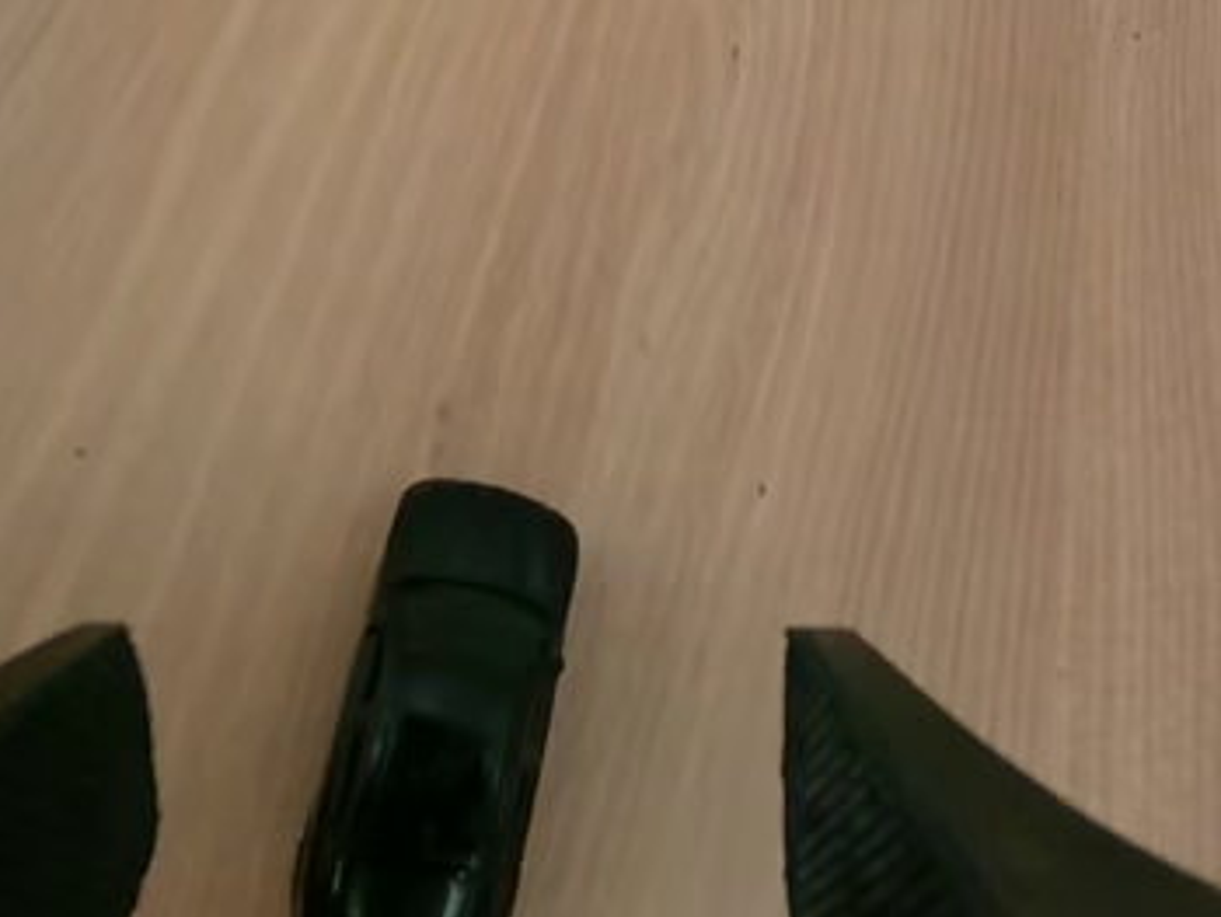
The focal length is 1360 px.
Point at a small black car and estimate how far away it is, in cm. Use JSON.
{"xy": [406, 880], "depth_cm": 16.4}
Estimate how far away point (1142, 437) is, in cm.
24.4
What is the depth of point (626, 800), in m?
0.195
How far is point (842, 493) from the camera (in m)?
0.225
